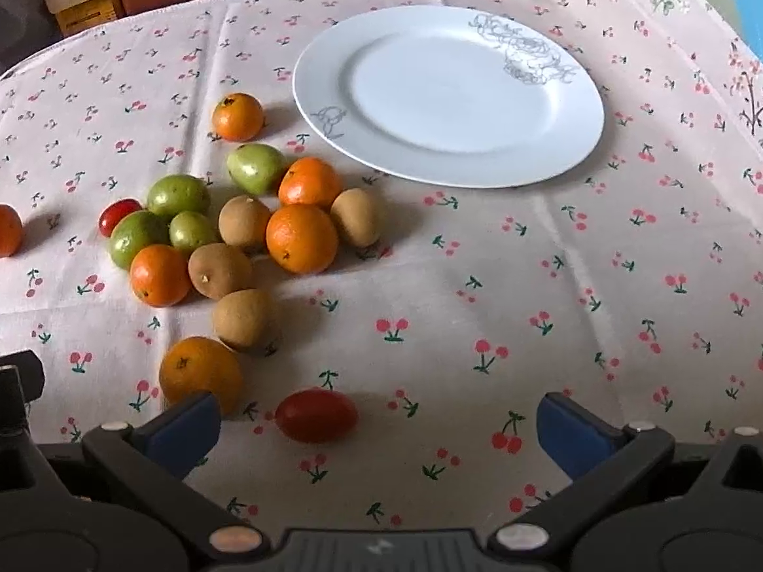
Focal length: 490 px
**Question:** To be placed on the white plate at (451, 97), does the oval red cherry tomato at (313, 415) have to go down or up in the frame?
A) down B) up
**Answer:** B)

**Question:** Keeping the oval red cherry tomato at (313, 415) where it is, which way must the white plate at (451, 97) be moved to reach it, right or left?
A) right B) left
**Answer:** B)

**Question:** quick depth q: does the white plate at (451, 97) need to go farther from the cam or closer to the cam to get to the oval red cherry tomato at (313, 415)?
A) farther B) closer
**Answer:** B)

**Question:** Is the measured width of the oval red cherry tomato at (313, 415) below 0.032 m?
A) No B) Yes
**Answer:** B)

